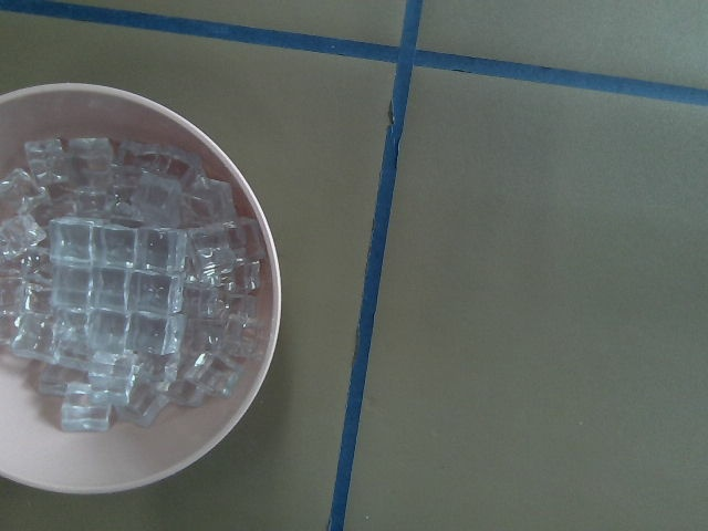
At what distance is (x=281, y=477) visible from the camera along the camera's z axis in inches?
13.83

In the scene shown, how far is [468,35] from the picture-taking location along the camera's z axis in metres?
0.328

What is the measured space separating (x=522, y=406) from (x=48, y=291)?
1.002 ft

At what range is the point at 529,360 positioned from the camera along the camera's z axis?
13.45 inches

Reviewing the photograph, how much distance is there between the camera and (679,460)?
0.344m

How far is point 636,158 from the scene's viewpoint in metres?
0.330

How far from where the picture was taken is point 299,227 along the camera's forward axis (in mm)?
339

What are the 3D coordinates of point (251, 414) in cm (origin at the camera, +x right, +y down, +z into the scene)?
(-7.1, 10.3, 34.9)

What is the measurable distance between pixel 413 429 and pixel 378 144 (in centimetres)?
19.2

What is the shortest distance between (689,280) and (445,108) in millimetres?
196

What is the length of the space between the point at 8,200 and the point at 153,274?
0.316ft

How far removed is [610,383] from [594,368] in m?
0.014

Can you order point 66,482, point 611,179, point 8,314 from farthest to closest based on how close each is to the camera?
1. point 611,179
2. point 8,314
3. point 66,482

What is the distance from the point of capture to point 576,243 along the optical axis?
0.335 metres

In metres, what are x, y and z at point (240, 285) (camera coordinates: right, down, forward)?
(-0.065, 0.013, 0.292)

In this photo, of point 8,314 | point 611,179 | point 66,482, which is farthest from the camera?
point 611,179

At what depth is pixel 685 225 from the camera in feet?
1.091

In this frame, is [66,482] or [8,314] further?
[8,314]

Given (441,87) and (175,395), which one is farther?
(441,87)

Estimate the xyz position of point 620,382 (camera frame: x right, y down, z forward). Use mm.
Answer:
(177, 79, 341)

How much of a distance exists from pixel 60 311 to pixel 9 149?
0.305ft

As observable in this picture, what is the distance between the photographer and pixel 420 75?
330 mm
